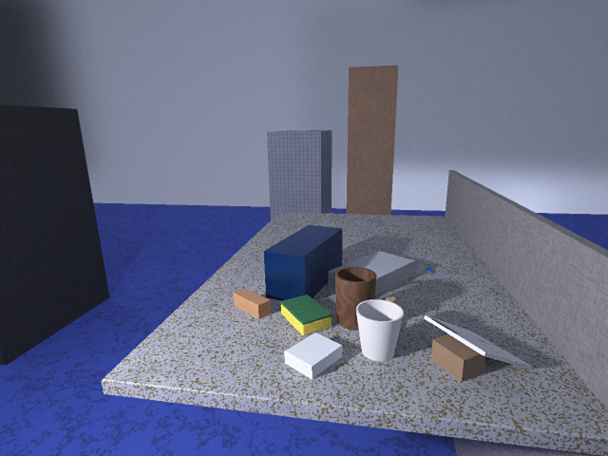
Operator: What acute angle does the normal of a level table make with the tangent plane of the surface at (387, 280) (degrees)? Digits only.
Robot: 1
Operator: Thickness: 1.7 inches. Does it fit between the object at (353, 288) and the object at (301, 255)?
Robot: Yep.
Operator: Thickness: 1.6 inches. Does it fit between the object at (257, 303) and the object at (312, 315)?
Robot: Nope.
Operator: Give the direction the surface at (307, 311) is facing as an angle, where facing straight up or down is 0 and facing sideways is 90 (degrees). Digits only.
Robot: 0
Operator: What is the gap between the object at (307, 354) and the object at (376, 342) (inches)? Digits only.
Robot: 1.4
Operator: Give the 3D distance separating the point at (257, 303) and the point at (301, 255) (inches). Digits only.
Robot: 5.6
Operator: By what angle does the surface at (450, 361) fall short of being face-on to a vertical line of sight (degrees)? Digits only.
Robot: 90
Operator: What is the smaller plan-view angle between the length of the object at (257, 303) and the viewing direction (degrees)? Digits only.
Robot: 46
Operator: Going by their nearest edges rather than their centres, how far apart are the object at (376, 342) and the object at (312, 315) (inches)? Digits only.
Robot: 3.2
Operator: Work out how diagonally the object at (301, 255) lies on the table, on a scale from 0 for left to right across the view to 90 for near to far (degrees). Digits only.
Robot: 65
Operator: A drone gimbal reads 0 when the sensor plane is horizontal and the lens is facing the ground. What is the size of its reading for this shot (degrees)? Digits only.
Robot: 75
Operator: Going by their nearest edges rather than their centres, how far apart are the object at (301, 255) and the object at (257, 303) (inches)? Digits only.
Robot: 1.7
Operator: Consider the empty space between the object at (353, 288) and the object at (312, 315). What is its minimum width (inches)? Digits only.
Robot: 0.7
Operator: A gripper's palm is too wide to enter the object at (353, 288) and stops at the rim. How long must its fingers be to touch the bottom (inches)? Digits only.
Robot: 4.1
